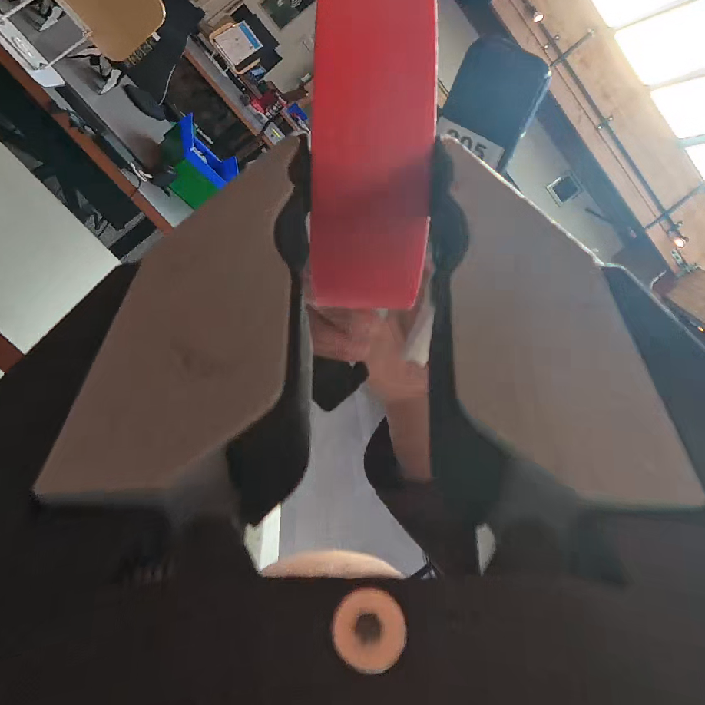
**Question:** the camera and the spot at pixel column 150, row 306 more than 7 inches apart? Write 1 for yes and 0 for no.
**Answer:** 0

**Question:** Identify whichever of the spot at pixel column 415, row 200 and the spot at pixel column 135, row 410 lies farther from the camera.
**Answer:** spot at pixel column 415, row 200

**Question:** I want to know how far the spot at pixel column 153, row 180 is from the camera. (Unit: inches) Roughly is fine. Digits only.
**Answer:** 64

